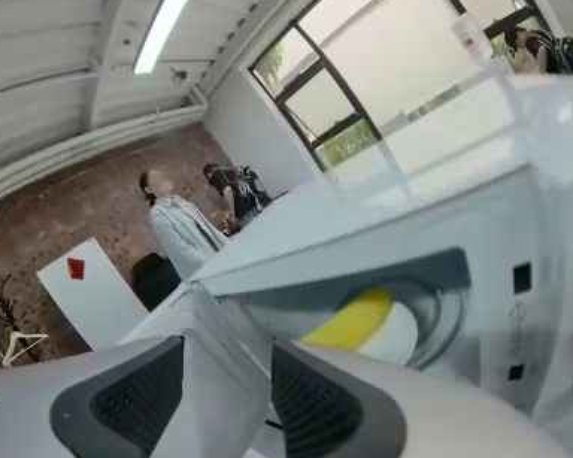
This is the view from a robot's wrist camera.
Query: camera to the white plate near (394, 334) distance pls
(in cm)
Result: ~27.3 centimetres.
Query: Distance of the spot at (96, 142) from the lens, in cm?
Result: ~169.4 centimetres.
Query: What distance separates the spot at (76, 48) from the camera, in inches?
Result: ~37.8 inches.
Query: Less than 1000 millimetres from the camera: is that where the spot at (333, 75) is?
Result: No.
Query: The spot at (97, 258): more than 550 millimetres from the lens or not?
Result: Yes.
